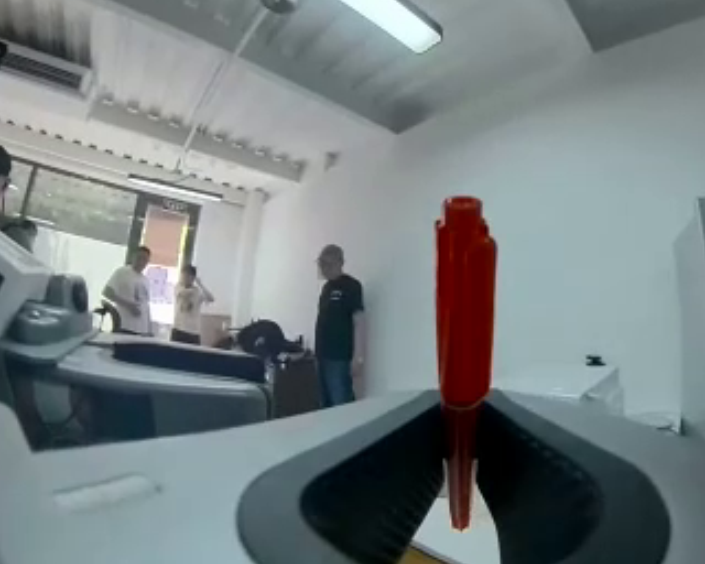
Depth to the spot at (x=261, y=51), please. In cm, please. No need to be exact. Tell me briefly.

200 centimeters or so.

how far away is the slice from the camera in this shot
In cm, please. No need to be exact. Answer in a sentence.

I don't see a slice.

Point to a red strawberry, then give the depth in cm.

I can't spot any red strawberry.

